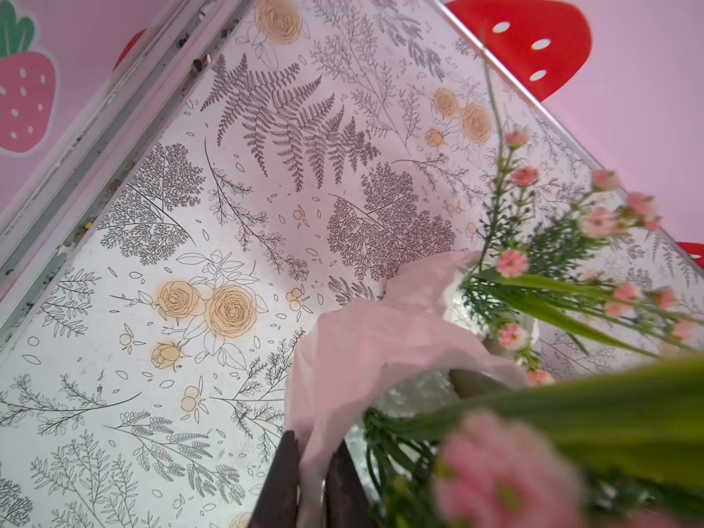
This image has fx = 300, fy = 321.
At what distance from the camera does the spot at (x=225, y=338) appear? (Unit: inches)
roughly 8.6 in
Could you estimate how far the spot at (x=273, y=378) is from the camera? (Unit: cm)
roughly 22.9 cm
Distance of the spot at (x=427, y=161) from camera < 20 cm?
no
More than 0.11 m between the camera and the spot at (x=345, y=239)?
yes
